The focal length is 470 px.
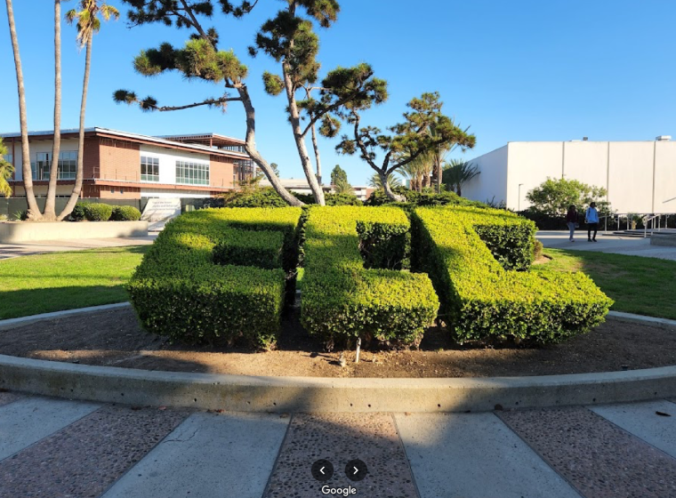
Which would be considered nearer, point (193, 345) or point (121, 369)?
point (121, 369)

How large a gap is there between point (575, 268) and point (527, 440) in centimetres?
774

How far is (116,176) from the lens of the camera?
37625 mm

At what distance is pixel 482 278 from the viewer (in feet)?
13.5

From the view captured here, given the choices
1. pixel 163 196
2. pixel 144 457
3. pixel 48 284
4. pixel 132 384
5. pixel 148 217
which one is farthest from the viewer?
pixel 163 196

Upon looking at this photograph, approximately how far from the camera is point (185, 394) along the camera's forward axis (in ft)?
10.6

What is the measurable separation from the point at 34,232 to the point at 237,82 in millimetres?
13612

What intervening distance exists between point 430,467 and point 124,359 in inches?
104

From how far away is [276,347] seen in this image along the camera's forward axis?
4121mm

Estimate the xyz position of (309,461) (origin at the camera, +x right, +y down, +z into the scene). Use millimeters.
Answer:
(-157, 1149, 2568)

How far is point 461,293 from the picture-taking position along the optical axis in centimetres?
384

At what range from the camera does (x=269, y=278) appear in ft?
13.0

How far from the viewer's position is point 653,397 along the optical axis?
3.44 meters

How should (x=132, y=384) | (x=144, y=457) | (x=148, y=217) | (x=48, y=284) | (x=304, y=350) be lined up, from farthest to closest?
(x=148, y=217), (x=48, y=284), (x=304, y=350), (x=132, y=384), (x=144, y=457)

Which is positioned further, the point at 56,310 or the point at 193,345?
the point at 56,310

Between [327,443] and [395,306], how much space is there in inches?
47.4

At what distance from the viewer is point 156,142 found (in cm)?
3953

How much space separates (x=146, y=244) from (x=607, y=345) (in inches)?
621

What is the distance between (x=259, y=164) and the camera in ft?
35.6

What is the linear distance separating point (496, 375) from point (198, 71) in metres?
8.75

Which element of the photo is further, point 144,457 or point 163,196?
point 163,196

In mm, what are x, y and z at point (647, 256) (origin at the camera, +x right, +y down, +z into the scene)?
(7594, 186, 11648)

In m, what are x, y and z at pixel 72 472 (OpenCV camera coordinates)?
(-1.38, 1.16, 2.47)
